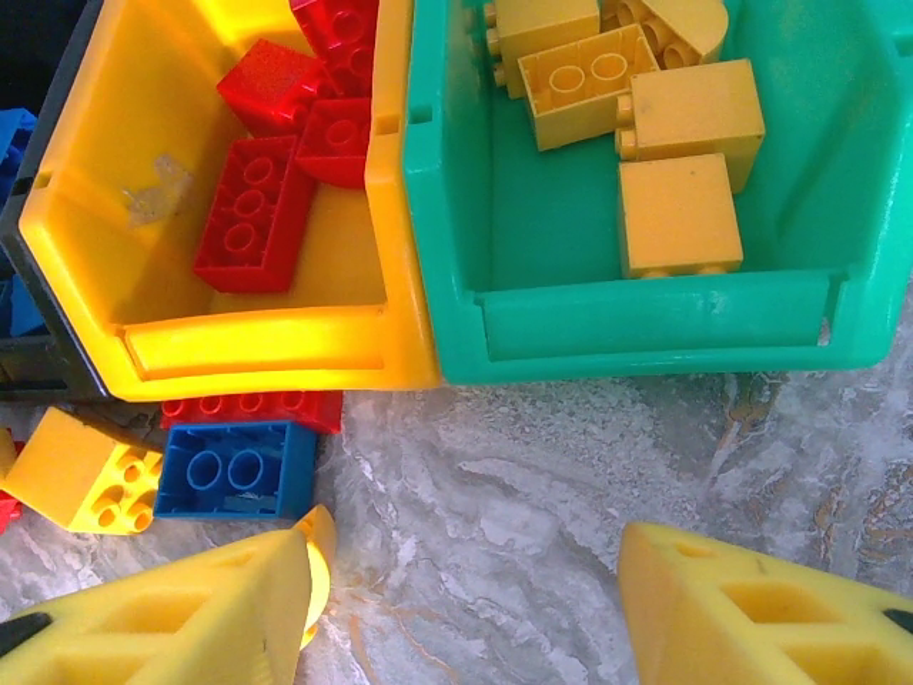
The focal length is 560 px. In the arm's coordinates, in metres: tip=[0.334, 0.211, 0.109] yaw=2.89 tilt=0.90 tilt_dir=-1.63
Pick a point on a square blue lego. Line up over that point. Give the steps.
Square blue lego: pixel (226, 470)
Going straight down, the gripper lands at: (534, 575)
Gap right in the picture ≈ -0.100 m
Gap up in the picture ≈ 0.034 m
Picture right, in the arm's axes = (cos(yaw), sin(yaw)) = (cos(2.89), sin(2.89)) = (-0.969, 0.249)
Picture up, in the arm's axes = (-sin(yaw), cos(yaw)) = (-0.249, -0.969)
Move = gap right * picture right + gap up * picture up = -0.100 * (-0.969, 0.249) + 0.034 * (-0.249, -0.969) = (0.088, -0.058) m
Goal = tip + move = (0.334, 0.211) + (0.088, -0.058) = (0.422, 0.153) m
Length of the move = sqrt(0.088^2 + (-0.058)^2) = 0.105 m
Lined up already (within 0.02 m)? 0.105 >= 0.02, so no
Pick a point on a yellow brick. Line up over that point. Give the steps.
Yellow brick: pixel (679, 227)
Going straight down, the gripper lands at: (534, 575)
Gap right in the picture ≈ 0.056 m
Gap up in the picture ≈ 0.093 m
Picture right, in the arm's axes = (cos(yaw), sin(yaw)) = (cos(2.89), sin(2.89)) = (-0.969, 0.249)
Picture up, in the arm's axes = (-sin(yaw), cos(yaw)) = (-0.249, -0.969)
Move = gap right * picture right + gap up * picture up = 0.056 * (-0.969, 0.249) + 0.093 * (-0.249, -0.969) = (-0.077, -0.076) m
Goal = tip + move = (0.334, 0.211) + (-0.077, -0.076) = (0.257, 0.135) m
Length of the move = sqrt((-0.077)^2 + (-0.076)^2) = 0.108 m
Lined up already (within 0.02 m)? 0.108 >= 0.02, so no
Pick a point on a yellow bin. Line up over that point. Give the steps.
Yellow bin: pixel (111, 221)
Going straight down, the gripper lands at: (534, 575)
Gap right in the picture ≈ -0.128 m
Gap up in the picture ≈ 0.112 m
Picture right, in the arm's axes = (cos(yaw), sin(yaw)) = (cos(2.89), sin(2.89)) = (-0.969, 0.249)
Picture up, in the arm's axes = (-sin(yaw), cos(yaw)) = (-0.249, -0.969)
Move = gap right * picture right + gap up * picture up = -0.128 * (-0.969, 0.249) + 0.112 * (-0.249, -0.969) = (0.096, -0.140) m
Goal = tip + move = (0.334, 0.211) + (0.096, -0.140) = (0.430, 0.071) m
Length of the move = sqrt(0.096^2 + (-0.140)^2) = 0.170 m
Lined up already (within 0.02 m)? 0.170 >= 0.02, so no
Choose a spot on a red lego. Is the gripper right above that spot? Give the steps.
Red lego: pixel (264, 193)
Going straight down, the gripper lands at: (534, 575)
Gap right in the picture ≈ -0.095 m
Gap up in the picture ≈ 0.145 m
Picture right, in the arm's axes = (cos(yaw), sin(yaw)) = (cos(2.89), sin(2.89)) = (-0.969, 0.249)
Picture up, in the arm's axes = (-sin(yaw), cos(yaw)) = (-0.249, -0.969)
Move = gap right * picture right + gap up * picture up = -0.095 * (-0.969, 0.249) + 0.145 * (-0.249, -0.969) = (0.056, -0.164) m
Goal = tip + move = (0.334, 0.211) + (0.056, -0.164) = (0.390, 0.047) m
Length of the move = sqrt(0.056^2 + (-0.164)^2) = 0.173 m
Lined up (within 0.02 m)? 0.173 >= 0.02, so no
